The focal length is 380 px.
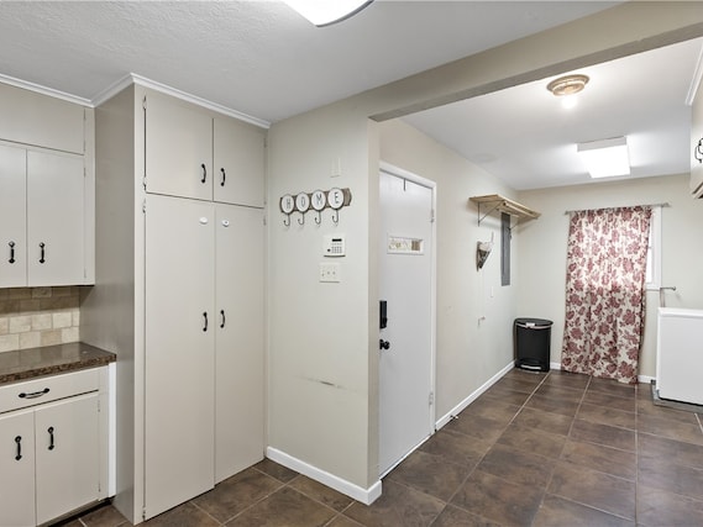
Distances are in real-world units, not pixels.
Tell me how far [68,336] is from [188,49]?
201 centimetres

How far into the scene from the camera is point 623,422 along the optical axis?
3285mm

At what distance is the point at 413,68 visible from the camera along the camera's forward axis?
6.28 ft

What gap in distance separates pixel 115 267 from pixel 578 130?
337 cm

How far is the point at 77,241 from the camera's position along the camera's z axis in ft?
7.86

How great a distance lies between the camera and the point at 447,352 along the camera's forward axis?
132 inches

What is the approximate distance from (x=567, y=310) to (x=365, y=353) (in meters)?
3.86

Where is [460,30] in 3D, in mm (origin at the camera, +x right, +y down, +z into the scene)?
(464, -991, 1583)

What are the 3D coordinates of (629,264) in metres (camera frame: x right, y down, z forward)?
(3.40, 0.02, 4.46)

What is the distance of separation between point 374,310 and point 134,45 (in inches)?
70.1

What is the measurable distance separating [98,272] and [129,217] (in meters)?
0.55

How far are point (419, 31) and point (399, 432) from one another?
2485mm

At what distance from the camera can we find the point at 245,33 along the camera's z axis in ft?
5.44

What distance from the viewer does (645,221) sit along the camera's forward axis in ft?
14.4

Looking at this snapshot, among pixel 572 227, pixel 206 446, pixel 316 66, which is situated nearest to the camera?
pixel 316 66

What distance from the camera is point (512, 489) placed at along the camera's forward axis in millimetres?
2343

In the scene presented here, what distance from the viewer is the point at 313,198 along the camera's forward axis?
2458mm

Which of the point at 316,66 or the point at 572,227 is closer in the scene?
the point at 316,66

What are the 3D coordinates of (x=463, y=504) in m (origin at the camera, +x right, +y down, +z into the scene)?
(0.67, 1.43, 2.21)

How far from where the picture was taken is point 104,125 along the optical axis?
7.70 feet

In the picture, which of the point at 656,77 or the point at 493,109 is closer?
the point at 656,77

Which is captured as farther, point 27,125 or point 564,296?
point 564,296

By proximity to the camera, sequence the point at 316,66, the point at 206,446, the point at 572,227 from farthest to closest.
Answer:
the point at 572,227 > the point at 206,446 > the point at 316,66
